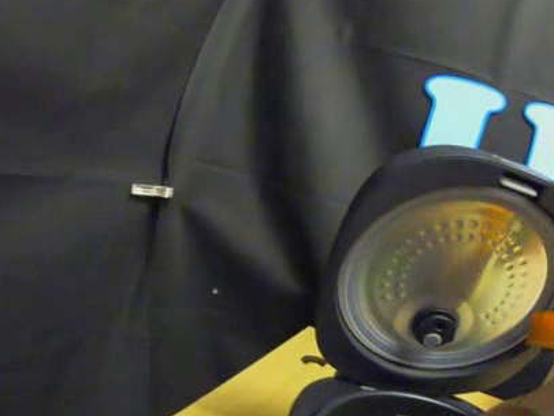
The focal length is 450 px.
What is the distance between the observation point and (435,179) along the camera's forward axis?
29.9 cm

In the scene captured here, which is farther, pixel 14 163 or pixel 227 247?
pixel 227 247

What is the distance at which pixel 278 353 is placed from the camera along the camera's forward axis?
0.719 m

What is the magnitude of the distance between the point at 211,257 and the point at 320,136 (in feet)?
1.236

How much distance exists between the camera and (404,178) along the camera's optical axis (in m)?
0.302

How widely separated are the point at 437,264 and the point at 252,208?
62.5 centimetres

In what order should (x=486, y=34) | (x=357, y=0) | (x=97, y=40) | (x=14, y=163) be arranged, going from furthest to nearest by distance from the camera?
(x=357, y=0), (x=486, y=34), (x=97, y=40), (x=14, y=163)

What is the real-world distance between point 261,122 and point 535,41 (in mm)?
622

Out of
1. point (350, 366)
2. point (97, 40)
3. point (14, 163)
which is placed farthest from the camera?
point (97, 40)

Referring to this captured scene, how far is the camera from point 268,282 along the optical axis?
91.3cm

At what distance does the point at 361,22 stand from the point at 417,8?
0.424ft

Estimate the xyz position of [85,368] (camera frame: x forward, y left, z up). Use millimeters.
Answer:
(818, 424, -364)

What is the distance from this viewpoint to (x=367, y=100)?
0.882 meters

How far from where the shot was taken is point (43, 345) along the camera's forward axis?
71.6 cm

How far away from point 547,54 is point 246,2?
675mm

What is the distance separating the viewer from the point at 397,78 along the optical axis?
858mm

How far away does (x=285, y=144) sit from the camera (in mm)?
926

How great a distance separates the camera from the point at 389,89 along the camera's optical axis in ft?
2.831

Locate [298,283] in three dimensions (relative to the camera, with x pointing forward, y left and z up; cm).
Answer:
(89.7, -4.5, -17.9)

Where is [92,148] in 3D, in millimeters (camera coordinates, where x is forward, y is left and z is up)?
(763, 342, 140)

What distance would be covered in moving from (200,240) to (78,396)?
47.8 centimetres
